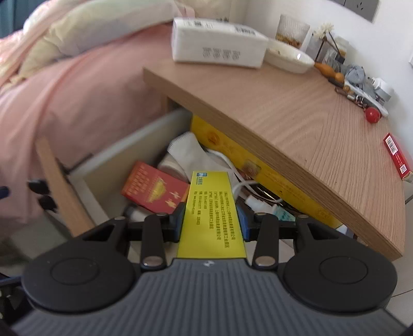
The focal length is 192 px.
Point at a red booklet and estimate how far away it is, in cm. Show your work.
Location: (155, 188)
Edges: (146, 210), (164, 172)
Size in pixels = √((164 − 146)² + (210 − 172)²) = 42 px
Physical size ≈ 5.6 cm
Depth = focal length × physical size ÷ size in pixels = 192 × 5.6 ÷ 42 = 25.6 cm
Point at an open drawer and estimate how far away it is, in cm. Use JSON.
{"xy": [103, 171], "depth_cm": 22.5}
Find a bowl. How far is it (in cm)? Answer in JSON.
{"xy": [287, 59], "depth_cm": 29.1}
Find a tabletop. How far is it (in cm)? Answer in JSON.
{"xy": [297, 116], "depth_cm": 21.2}
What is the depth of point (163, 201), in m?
0.24
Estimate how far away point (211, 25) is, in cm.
23.2
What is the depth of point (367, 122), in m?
0.27
